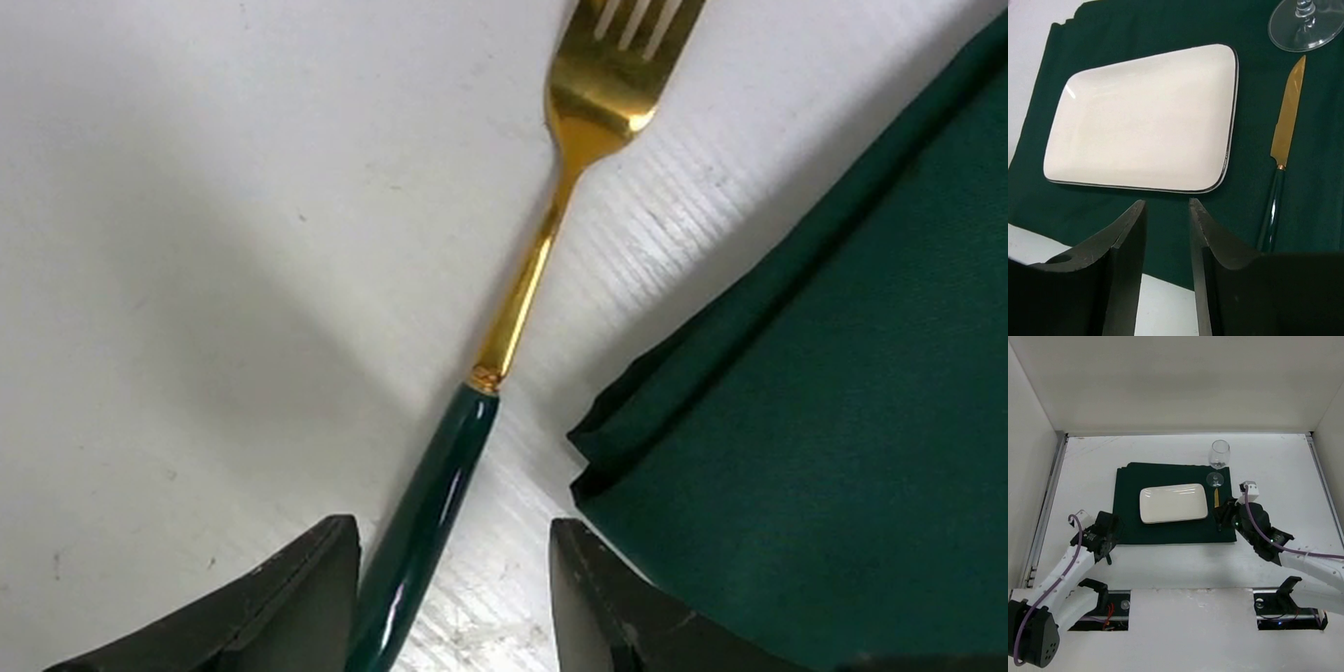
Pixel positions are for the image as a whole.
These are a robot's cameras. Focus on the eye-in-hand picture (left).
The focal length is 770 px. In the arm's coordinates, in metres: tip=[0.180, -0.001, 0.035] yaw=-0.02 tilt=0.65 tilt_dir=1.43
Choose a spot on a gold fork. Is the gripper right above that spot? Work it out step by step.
Gold fork: pixel (519, 318)
Spot straight below the gripper: (459, 493)
Error right in the picture ≈ 0.013 m
Error up in the picture ≈ 0.038 m
Picture right, in the arm's axes = (cos(yaw), sin(yaw)) = (cos(-0.02), sin(-0.02)) = (1.000, -0.020)
Picture up, in the arm's axes = (-sin(yaw), cos(yaw)) = (0.020, 1.000)
Move = error right × picture right + error up × picture up = 0.013 × (1.000, -0.020) + 0.038 × (0.020, 1.000) = (0.014, 0.038) m
Goal = tip + move = (0.180, -0.001) + (0.014, 0.038) = (0.194, 0.037) m
Distance to move = √(0.014² + 0.038²) = 0.040 m
Lined up (within 0.02 m)? 0.040 ≥ 0.02, so no
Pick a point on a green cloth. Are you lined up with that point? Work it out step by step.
Green cloth: pixel (880, 357)
Spot straight below the gripper: (459, 493)
Error right in the picture ≈ 0.092 m
Error up in the picture ≈ 0.030 m
Picture right, in the arm's axes = (cos(yaw), sin(yaw)) = (cos(-0.02), sin(-0.02)) = (1.000, -0.020)
Picture up, in the arm's axes = (-sin(yaw), cos(yaw)) = (0.020, 1.000)
Move = error right × picture right + error up × picture up = 0.092 × (1.000, -0.020) + 0.030 × (0.020, 1.000) = (0.093, 0.028) m
Goal = tip + move = (0.180, -0.001) + (0.093, 0.028) = (0.273, 0.027) m
Distance to move = √(0.093² + 0.028²) = 0.097 m
Lined up (within 0.02 m)? 0.097 ≥ 0.02, so no
